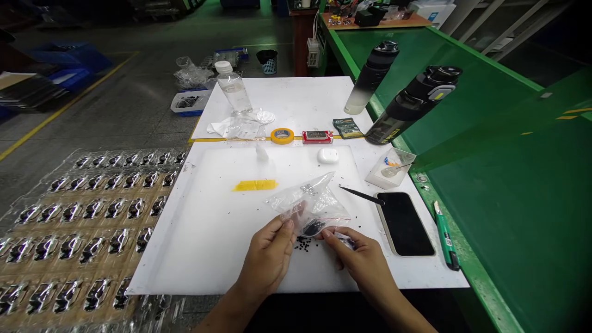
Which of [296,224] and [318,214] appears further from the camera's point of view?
[318,214]

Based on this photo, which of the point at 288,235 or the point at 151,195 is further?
the point at 151,195

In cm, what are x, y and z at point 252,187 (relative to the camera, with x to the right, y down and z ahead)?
(-9.3, 7.0, 34.5)

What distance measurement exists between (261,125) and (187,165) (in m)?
0.28

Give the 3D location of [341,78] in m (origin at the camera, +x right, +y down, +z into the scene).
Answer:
(0.221, -0.502, 0.626)

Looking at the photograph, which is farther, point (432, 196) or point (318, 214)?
point (432, 196)

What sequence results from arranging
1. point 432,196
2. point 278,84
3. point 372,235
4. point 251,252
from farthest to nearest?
point 278,84 > point 432,196 > point 372,235 > point 251,252

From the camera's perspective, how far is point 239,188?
34.5 centimetres

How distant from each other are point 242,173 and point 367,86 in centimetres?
46.9

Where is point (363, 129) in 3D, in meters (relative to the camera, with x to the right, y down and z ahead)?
(0.236, -0.156, 0.467)

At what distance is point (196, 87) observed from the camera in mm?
1760

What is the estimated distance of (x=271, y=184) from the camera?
349mm

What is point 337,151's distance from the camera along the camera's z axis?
38.7 centimetres

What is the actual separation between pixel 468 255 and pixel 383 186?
0.21 m

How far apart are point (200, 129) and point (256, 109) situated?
213 mm

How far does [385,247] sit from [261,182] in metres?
0.31

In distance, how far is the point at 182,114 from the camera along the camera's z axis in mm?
1661

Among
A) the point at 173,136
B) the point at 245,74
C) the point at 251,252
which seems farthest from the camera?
the point at 245,74

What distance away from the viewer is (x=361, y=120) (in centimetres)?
49.1

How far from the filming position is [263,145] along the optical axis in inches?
16.87

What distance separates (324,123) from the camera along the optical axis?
492 millimetres

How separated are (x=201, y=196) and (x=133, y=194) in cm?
28.1

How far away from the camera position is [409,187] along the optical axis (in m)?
0.35
